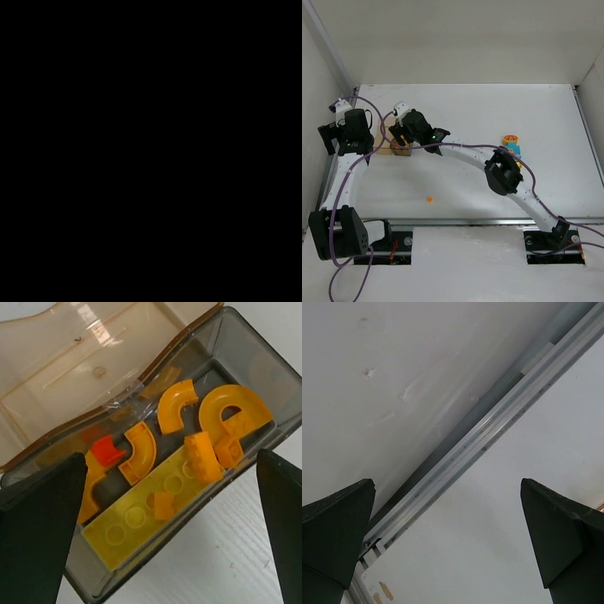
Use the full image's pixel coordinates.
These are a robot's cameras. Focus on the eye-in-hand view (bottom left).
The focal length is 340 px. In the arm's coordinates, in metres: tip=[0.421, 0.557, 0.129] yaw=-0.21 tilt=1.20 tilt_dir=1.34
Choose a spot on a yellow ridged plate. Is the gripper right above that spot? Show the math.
Yellow ridged plate: at (131, 527)
Where the gripper would land: (167, 481)
Error right in the picture: about -0.023 m
Error up in the picture: about -0.028 m
Picture right, in the arm's axes = (cos(yaw), sin(yaw)) = (cos(-0.21), sin(-0.21)) = (0.978, -0.208)
Picture up, in the arm's axes = (-sin(yaw), cos(yaw)) = (0.208, 0.978)
Move = error right * picture right + error up * picture up = -0.023 * (0.978, -0.208) + (-0.028) * (0.208, 0.978) = (-0.028, -0.023) m
New position = tip + move = (0.421, 0.557) + (-0.028, -0.023) = (0.393, 0.534) m
Distance to move = sqrt((-0.028)^2 + (-0.023)^2) = 0.036 m
Lined up (within 0.02 m)? 0.036 >= 0.02, so no
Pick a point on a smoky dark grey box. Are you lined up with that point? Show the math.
Smoky dark grey box: at (271, 390)
Where the gripper would land: (167, 481)
Error right in the picture: about 0.066 m
Error up in the picture: about 0.055 m
Picture right, in the arm's axes = (cos(yaw), sin(yaw)) = (cos(-0.21), sin(-0.21)) = (0.978, -0.208)
Picture up, in the arm's axes = (-sin(yaw), cos(yaw)) = (0.208, 0.978)
Move = error right * picture right + error up * picture up = 0.066 * (0.978, -0.208) + 0.055 * (0.208, 0.978) = (0.076, 0.040) m
New position = tip + move = (0.421, 0.557) + (0.076, 0.040) = (0.497, 0.597) m
Distance to move = sqrt(0.076^2 + 0.040^2) = 0.086 m
Lined up (within 0.02 m)? 0.086 >= 0.02, so no
